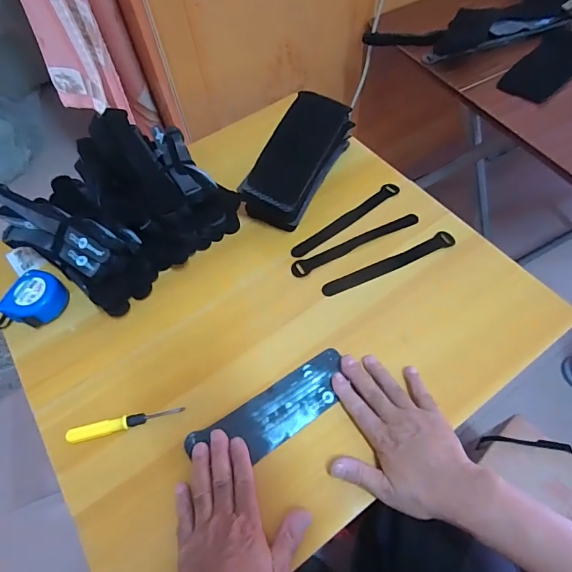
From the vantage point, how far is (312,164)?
0.565m

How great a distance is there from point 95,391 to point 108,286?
12.5 centimetres

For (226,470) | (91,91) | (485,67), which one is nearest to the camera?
(226,470)

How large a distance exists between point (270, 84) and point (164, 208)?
45.1 cm

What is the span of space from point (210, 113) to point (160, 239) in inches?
14.54

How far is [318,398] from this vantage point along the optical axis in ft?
1.515

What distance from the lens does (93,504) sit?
1.355 ft

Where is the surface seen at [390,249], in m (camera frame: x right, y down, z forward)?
(0.147, -0.052, 0.573)

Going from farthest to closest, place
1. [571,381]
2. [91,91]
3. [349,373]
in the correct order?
[571,381] > [91,91] > [349,373]

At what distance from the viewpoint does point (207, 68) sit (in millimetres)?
712

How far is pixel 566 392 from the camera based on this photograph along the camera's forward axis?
926 mm

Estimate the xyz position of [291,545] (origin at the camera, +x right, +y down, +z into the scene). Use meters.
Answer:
(0.005, 0.239, 0.376)

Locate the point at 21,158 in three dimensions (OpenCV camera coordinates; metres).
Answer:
(-0.903, -0.437, 1.394)

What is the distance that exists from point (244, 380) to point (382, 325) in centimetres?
18.2

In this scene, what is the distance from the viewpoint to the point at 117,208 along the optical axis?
51.8 cm

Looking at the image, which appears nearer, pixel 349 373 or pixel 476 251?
pixel 349 373

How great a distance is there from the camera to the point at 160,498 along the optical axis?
42.2cm

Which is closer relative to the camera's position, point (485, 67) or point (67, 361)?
point (67, 361)

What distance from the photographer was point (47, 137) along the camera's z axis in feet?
5.075

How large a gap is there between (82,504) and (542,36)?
995 mm

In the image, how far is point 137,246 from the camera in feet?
1.656

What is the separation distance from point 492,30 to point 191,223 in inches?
24.00

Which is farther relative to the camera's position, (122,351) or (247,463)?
(122,351)
